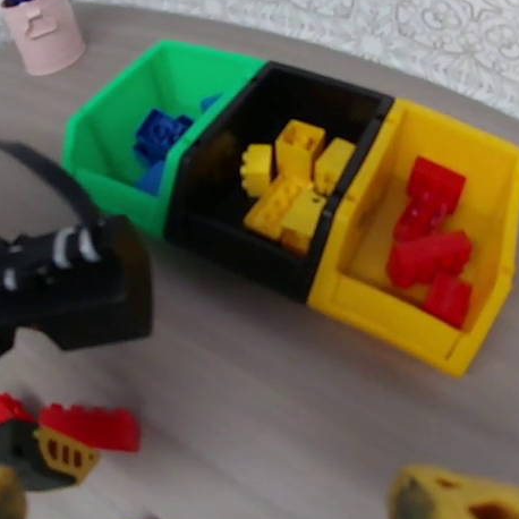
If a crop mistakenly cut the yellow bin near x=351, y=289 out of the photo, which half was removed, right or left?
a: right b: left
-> a: right
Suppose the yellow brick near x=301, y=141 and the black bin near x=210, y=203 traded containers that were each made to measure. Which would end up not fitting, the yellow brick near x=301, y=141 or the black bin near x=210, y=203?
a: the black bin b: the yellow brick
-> a: the black bin
